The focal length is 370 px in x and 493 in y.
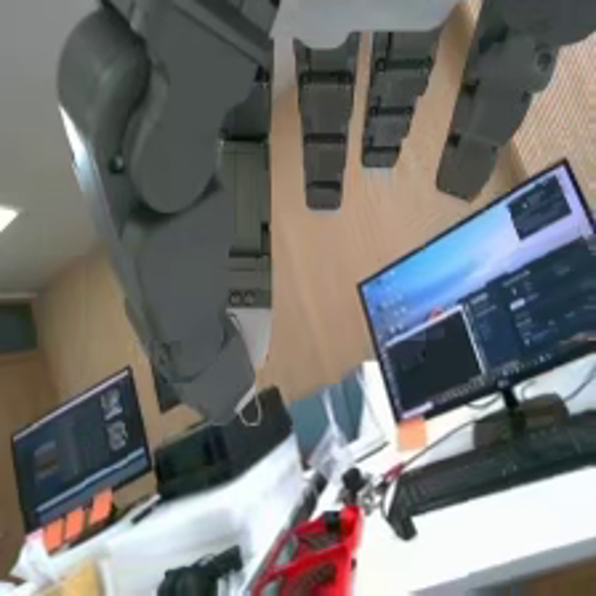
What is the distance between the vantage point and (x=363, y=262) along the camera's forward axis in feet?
8.727

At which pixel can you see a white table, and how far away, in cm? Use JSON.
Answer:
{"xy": [466, 538], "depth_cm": 59.7}

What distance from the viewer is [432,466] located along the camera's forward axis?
33.27 inches

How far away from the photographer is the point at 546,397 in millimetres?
879

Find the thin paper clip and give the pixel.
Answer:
(251,411)

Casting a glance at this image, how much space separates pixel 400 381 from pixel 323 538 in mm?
357

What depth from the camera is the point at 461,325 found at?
0.902 metres

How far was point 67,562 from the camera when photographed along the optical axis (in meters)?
1.168

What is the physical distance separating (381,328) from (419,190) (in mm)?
1778

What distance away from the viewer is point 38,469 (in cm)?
153.6

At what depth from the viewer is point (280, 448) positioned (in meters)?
1.195

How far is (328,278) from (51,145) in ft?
7.285

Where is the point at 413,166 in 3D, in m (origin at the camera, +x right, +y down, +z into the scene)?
(0.788, -0.694, 2.565)

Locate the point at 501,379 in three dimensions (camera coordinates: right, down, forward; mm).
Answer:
(468, 146, 850)

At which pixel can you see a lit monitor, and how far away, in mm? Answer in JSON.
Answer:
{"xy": [488, 299], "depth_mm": 877}

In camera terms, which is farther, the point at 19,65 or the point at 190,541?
the point at 19,65

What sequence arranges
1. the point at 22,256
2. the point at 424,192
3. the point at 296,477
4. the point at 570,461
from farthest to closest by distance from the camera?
the point at 22,256 → the point at 424,192 → the point at 296,477 → the point at 570,461

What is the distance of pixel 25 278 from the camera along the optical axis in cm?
384.9

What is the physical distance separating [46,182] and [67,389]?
71.95 inches

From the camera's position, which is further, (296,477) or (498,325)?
(296,477)
